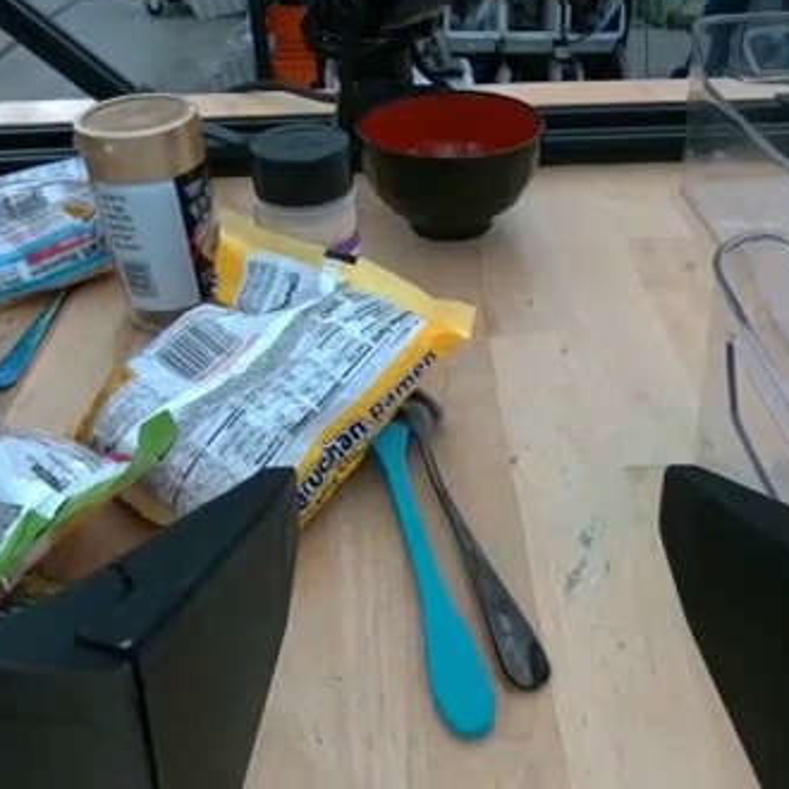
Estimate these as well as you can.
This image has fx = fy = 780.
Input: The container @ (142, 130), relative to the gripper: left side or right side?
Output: left
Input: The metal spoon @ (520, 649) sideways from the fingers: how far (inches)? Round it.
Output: right 1 in
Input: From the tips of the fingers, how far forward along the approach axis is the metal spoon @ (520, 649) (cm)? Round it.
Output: approx. 11 cm
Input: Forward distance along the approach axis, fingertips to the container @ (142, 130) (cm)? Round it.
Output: approx. 27 cm
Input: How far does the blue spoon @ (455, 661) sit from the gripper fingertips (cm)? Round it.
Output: approx. 16 cm
